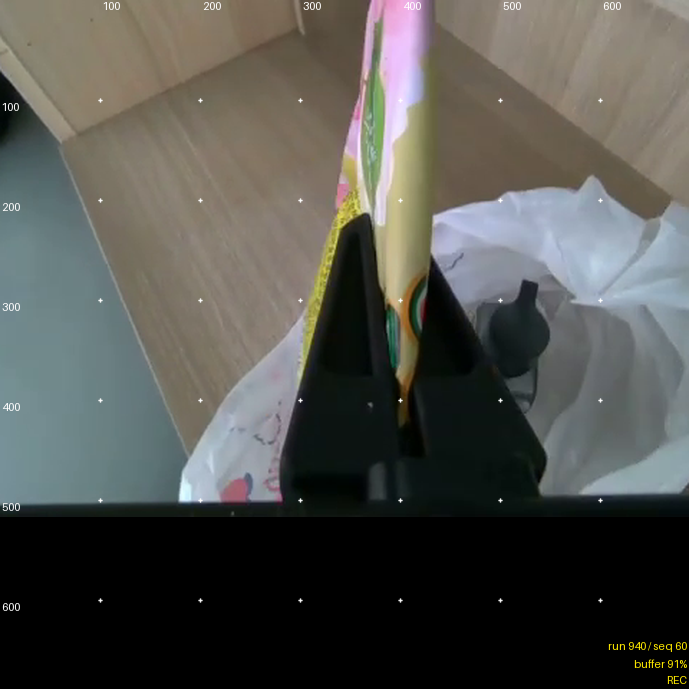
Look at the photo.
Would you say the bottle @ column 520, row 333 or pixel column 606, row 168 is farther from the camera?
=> Pixel column 606, row 168
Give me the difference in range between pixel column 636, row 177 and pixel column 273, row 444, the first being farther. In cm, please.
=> About 10.0 centimeters
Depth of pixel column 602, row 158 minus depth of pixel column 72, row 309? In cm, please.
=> About -77.9 centimeters
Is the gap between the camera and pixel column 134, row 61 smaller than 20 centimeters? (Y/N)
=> N
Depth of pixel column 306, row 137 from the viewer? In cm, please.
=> About 50.0 centimeters
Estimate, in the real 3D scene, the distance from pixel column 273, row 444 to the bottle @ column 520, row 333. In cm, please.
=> About 18.3 centimeters
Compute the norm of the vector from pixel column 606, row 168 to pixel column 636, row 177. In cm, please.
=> About 2.6 centimeters
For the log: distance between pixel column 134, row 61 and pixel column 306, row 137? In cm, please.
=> About 22.2 centimeters
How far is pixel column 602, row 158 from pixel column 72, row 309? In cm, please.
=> About 125.6 centimeters
